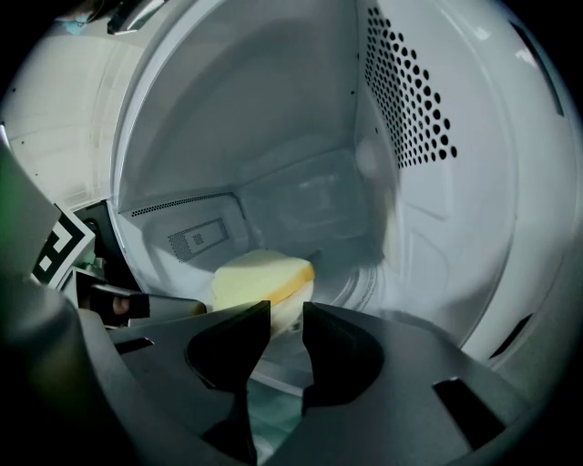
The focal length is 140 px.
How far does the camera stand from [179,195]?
0.192 m

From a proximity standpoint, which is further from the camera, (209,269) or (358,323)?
(209,269)

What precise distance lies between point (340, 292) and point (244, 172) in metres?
0.245

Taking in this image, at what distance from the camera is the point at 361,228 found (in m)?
0.244

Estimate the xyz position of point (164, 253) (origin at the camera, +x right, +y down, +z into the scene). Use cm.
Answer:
(-20.9, 3.4, 18.2)

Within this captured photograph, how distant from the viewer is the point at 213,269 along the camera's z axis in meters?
0.254

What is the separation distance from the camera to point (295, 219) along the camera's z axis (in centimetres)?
29.4

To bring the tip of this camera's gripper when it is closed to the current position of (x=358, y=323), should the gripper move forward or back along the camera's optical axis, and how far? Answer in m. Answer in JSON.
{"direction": "back", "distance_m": 0.046}

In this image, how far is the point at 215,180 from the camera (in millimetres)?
220

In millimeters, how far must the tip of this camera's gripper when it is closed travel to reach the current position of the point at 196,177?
208

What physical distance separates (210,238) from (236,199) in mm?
113

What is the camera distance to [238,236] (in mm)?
334

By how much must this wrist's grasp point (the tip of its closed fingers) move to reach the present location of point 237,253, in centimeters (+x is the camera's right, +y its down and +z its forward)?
(-11.7, -0.5, 20.8)

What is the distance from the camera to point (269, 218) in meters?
0.320

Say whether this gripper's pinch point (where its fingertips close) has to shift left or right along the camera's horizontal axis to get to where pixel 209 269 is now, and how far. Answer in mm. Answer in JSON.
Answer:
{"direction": "left", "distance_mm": 153}

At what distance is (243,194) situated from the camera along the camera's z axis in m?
0.322

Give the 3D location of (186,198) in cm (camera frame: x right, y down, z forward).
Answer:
(-18.5, -6.2, 21.0)

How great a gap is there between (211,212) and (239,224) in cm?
7.5

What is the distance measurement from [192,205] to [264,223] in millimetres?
162

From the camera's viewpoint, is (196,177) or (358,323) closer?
(358,323)

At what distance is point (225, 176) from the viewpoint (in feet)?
0.723

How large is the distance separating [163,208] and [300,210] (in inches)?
9.88

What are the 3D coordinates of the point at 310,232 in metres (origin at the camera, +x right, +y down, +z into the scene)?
(0.044, -0.002, 0.288)

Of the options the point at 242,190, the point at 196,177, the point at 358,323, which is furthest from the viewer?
the point at 242,190

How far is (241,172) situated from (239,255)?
0.186m

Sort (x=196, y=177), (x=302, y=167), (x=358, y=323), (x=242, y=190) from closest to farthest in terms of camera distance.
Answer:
(x=358, y=323) < (x=196, y=177) < (x=302, y=167) < (x=242, y=190)
